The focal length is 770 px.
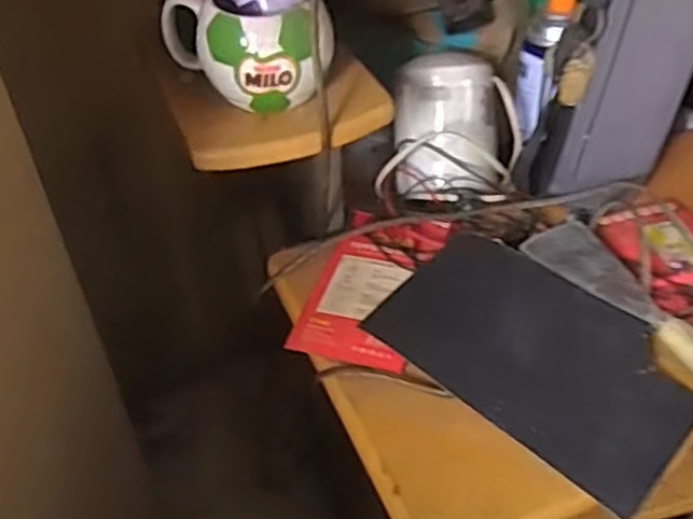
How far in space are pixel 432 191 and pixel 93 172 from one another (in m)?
0.549

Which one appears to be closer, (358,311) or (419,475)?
(419,475)

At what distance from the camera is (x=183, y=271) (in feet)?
3.739

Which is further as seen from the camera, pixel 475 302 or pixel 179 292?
pixel 179 292

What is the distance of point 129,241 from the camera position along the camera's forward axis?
109.5 cm

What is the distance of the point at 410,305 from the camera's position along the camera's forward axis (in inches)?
22.97

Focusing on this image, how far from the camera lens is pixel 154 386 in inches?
46.04

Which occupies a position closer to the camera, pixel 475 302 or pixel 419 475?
pixel 419 475

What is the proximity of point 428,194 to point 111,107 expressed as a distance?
52.3 centimetres

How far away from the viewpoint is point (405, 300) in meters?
0.587

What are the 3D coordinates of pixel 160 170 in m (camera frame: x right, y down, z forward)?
(-0.263, -0.126, 1.076)

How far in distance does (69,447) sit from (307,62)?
1.218 feet

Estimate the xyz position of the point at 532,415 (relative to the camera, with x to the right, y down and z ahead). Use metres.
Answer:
(0.125, 0.104, 0.516)

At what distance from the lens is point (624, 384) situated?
0.531 meters

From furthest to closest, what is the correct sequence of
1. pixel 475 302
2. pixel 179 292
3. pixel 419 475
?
pixel 179 292 > pixel 475 302 > pixel 419 475

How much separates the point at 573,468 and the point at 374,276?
211 mm

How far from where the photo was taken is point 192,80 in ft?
1.931

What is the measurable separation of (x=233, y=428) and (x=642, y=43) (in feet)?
2.752

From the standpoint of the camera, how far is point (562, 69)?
1.955 feet

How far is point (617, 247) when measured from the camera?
62.2cm

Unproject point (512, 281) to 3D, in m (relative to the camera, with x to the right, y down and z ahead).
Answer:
(0.126, 0.016, 0.581)

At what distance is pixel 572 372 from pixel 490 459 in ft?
0.310

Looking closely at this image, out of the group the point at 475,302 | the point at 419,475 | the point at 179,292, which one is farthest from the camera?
the point at 179,292
